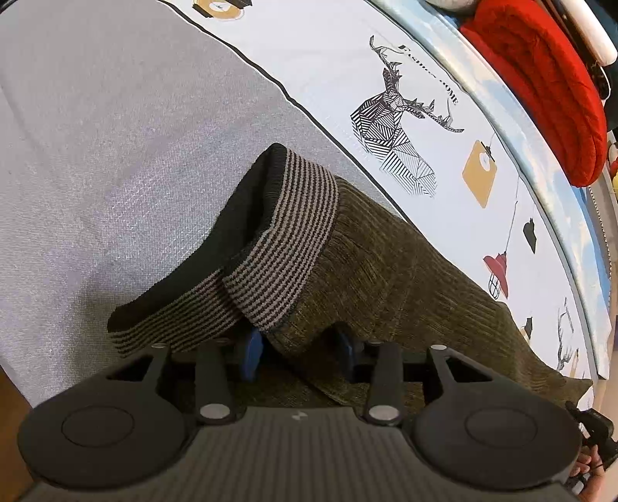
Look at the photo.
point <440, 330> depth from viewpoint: 17.6 centimeters
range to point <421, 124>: 29.6 centimeters
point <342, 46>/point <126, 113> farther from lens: Point <342, 46>
